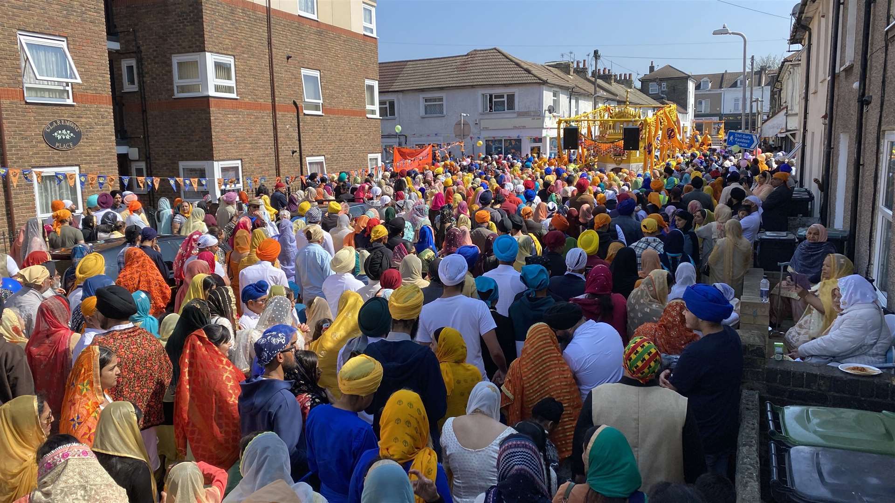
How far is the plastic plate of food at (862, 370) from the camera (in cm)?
431.2
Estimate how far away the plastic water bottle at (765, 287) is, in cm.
596.7
